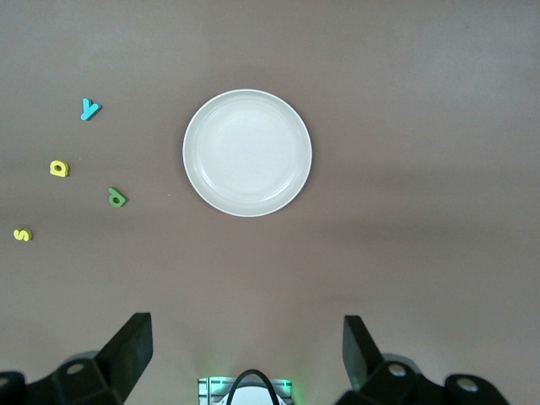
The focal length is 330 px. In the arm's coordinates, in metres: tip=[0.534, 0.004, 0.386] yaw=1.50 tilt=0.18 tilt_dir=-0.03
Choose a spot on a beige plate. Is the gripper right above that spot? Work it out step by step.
Beige plate: pixel (247, 153)
Going straight down, the gripper lands at: (261, 170)
Error right in the picture ≈ -0.021 m
Error up in the picture ≈ 0.029 m
Picture right, in the arm's axes = (cos(yaw), sin(yaw)) = (cos(1.50), sin(1.50)) = (0.071, 0.997)
Picture up, in the arm's axes = (-sin(yaw), cos(yaw)) = (-0.997, 0.071)
Move = error right × picture right + error up × picture up = -0.021 × (0.071, 0.997) + 0.029 × (-0.997, 0.071) = (-0.030, -0.019) m
Target = tip + move = (0.534, 0.004) + (-0.030, -0.019) = (0.504, -0.015) m
Length of the move = √((-0.030)² + (-0.019)²) = 0.036 m
Lined up (within 0.02 m)? 0.036 ≥ 0.02, so no
